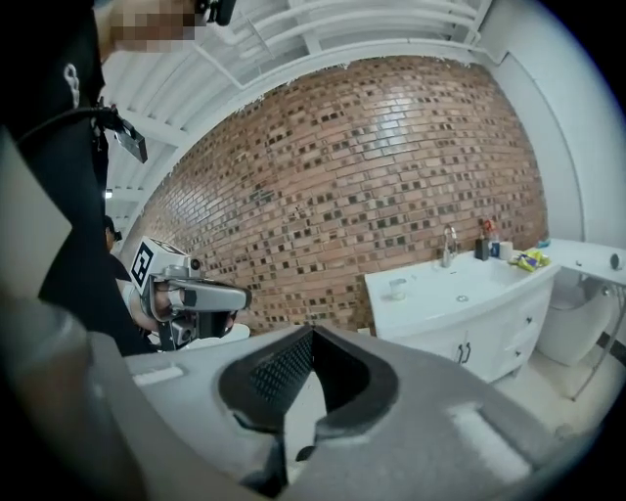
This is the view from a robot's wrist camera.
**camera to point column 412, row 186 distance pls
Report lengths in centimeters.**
About 75.4 cm

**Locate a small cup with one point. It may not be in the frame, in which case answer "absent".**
column 397, row 289

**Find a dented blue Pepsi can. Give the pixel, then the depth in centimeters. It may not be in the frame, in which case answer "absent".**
absent

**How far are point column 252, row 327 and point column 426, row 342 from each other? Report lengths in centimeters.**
About 131.8 cm

